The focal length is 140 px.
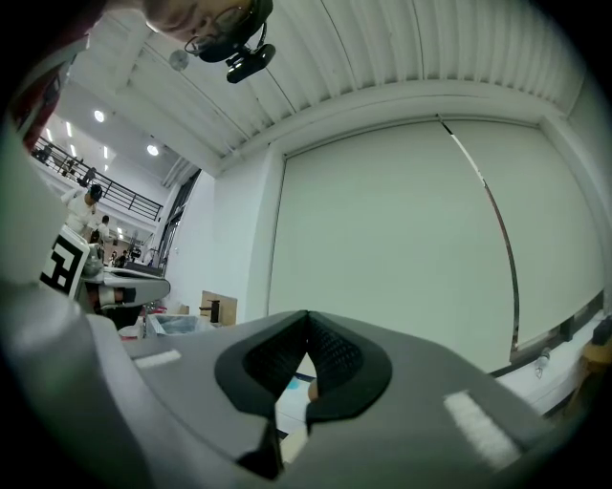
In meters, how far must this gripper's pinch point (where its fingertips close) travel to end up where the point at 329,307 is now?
0.854

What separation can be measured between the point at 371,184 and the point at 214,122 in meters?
2.021

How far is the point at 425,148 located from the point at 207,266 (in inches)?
88.49

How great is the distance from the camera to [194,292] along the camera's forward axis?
4.207ft

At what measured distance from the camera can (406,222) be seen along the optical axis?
0.803 metres

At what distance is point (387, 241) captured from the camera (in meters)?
0.828

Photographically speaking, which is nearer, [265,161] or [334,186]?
[334,186]

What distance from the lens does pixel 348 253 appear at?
36.18 inches

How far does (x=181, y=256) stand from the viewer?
1.778 meters

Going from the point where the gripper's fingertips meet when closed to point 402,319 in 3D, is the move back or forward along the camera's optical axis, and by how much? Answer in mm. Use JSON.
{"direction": "forward", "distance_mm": 550}

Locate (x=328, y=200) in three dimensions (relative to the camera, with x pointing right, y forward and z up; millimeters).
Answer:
(158, 1123, 326)

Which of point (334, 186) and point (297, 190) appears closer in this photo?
point (334, 186)

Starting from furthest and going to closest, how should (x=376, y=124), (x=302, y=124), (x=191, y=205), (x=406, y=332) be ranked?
(x=191, y=205) → (x=302, y=124) → (x=376, y=124) → (x=406, y=332)

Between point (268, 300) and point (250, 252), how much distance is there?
410mm

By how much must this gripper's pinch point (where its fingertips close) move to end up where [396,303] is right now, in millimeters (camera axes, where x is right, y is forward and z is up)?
(497, 593, -297)

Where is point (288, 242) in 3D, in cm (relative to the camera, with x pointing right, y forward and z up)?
(-16.7, 117.4, -1.0)

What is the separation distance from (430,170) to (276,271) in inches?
55.81

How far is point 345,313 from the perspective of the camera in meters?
0.806

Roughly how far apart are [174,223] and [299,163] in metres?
4.852

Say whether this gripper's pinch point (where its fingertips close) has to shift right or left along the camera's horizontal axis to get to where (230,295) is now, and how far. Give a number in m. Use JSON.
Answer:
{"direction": "left", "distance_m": 0.590}

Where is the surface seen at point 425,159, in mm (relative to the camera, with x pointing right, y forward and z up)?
(891, 842, 621)

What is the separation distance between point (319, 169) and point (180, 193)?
6.766 meters

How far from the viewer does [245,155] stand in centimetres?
166.2

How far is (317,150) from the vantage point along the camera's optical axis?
1.388 meters

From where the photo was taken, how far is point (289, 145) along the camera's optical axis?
1477 millimetres

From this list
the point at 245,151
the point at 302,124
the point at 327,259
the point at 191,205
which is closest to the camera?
the point at 327,259

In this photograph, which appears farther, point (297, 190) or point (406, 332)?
point (297, 190)
